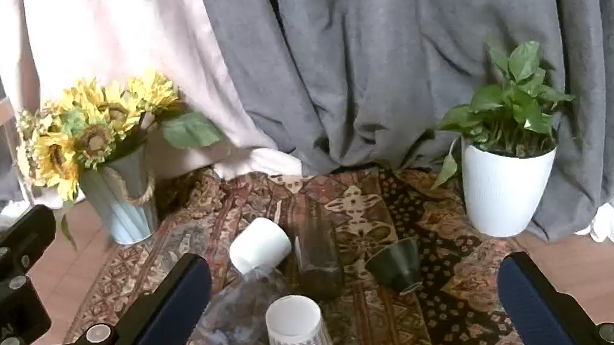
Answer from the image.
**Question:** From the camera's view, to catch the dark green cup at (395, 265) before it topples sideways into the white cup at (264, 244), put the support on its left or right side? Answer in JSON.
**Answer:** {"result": "left"}

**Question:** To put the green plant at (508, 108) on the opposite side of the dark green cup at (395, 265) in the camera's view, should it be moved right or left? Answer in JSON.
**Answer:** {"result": "left"}

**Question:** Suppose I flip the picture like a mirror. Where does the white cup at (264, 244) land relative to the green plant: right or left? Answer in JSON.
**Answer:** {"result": "right"}

